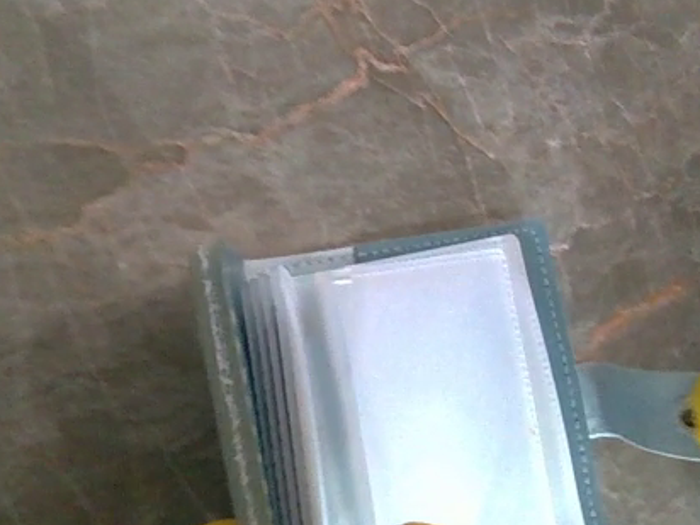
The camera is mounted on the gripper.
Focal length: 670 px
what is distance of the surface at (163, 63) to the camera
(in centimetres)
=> 13.8cm
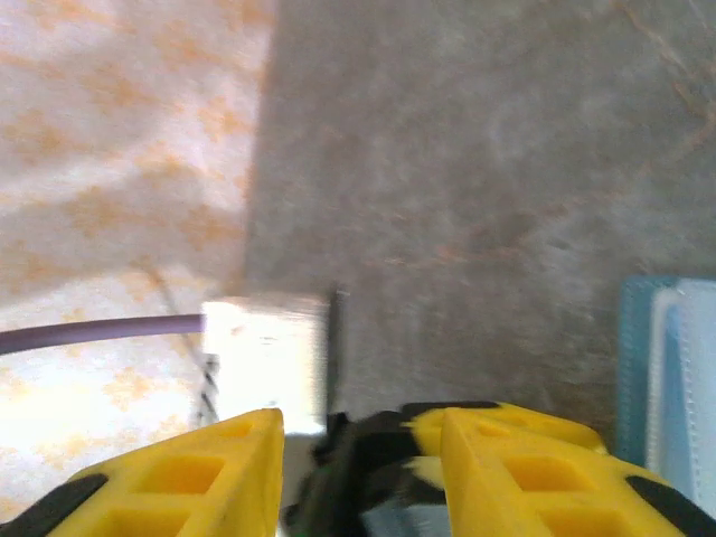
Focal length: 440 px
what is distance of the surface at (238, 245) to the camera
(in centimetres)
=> 59.5cm
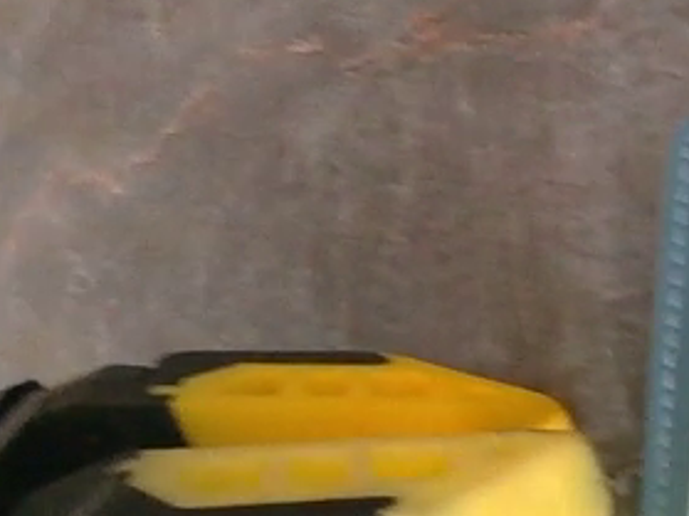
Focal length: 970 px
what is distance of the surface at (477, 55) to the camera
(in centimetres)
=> 18.0cm
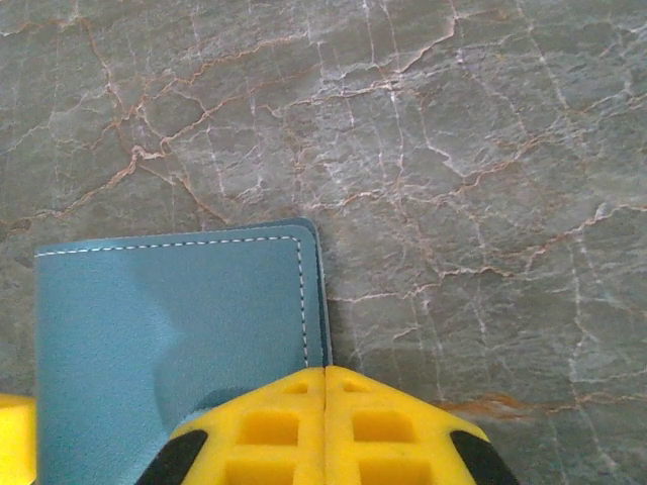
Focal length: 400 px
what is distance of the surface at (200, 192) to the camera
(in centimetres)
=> 12.2cm
